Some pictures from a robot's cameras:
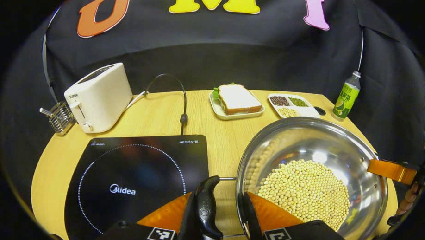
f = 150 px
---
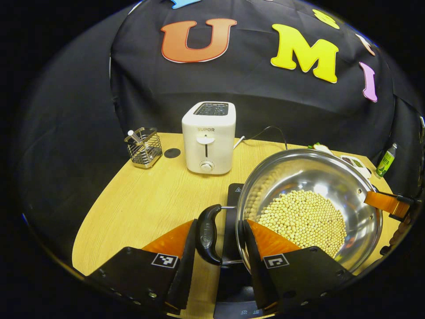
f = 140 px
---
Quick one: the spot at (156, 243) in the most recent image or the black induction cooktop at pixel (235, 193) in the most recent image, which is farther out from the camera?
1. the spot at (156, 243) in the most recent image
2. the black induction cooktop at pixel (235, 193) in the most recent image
2
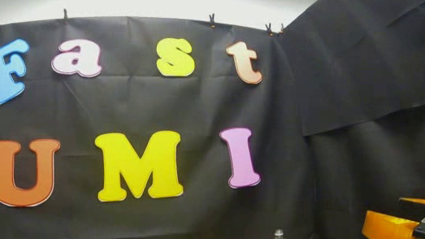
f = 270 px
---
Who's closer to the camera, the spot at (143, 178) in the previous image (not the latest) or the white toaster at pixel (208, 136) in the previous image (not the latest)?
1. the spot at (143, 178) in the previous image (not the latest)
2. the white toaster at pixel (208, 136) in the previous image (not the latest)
2
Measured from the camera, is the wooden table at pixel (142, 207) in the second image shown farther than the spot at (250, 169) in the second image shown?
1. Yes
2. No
2
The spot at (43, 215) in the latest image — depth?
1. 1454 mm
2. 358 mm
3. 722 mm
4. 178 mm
3
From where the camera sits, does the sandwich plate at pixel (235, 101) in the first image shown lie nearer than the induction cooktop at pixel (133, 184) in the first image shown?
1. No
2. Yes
1
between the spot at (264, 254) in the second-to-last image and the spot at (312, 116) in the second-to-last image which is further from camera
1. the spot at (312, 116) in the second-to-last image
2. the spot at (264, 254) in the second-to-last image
1
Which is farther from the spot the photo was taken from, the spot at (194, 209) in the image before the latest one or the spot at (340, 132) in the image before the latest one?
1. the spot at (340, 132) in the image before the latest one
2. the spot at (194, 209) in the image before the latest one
1
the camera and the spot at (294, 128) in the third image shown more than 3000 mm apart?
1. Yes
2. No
2
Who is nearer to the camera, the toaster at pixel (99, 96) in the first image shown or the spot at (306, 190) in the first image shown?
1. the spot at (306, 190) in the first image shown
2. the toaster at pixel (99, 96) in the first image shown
1
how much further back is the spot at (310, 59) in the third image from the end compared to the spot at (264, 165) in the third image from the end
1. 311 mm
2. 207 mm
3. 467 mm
1
